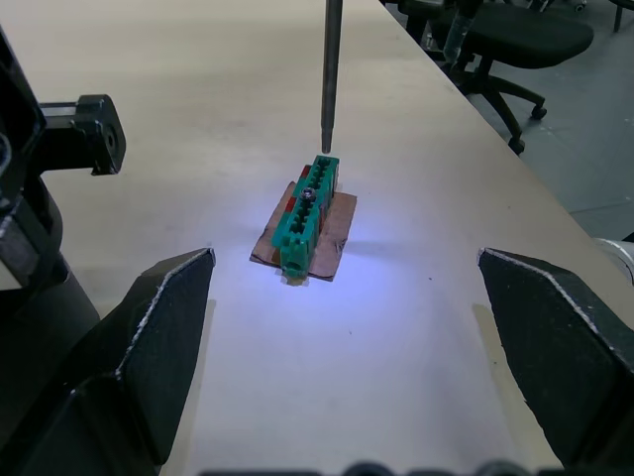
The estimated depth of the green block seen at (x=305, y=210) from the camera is 0.123 m.
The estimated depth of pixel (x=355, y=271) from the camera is 0.121 m.
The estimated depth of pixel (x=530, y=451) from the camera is 0.086 m.
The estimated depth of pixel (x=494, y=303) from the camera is 0.090 m.
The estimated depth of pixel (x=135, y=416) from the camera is 0.060 m.
